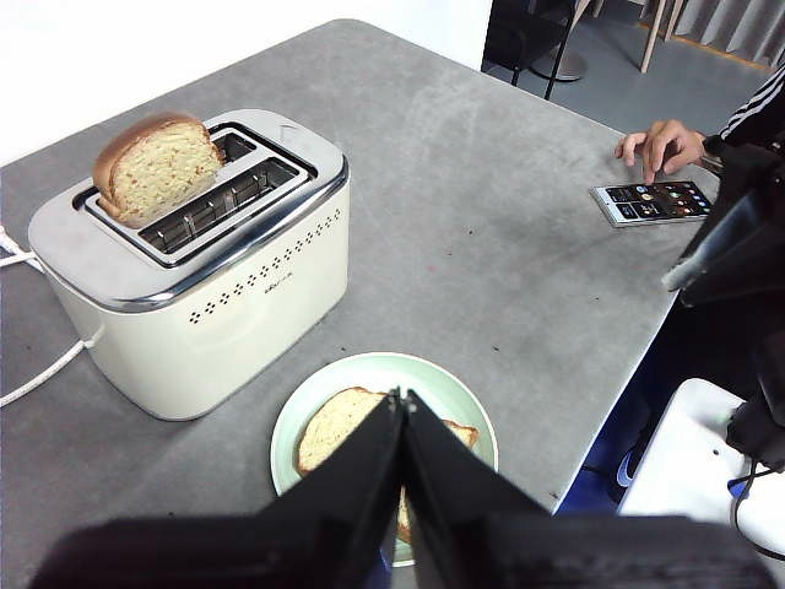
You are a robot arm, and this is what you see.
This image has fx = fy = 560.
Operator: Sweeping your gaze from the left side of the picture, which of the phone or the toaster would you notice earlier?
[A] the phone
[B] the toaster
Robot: [B] the toaster
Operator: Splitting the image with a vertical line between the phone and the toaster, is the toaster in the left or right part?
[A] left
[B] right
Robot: [A] left
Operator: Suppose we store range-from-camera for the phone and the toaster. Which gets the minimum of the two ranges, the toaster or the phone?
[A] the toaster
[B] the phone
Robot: [A] the toaster
